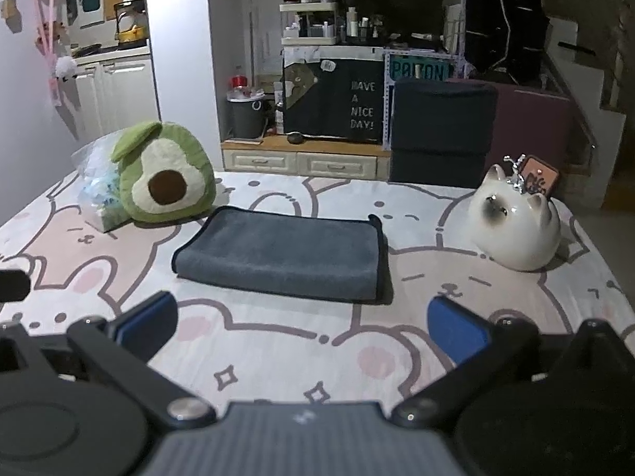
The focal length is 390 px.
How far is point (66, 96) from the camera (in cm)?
116.3
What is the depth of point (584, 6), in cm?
153.1
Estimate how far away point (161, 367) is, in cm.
39.8
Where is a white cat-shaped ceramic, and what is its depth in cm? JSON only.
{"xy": [516, 227], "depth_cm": 50.3}
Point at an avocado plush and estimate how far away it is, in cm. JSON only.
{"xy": [166, 175], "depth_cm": 64.3}
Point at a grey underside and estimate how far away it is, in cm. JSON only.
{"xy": [244, 250], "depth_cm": 58.1}
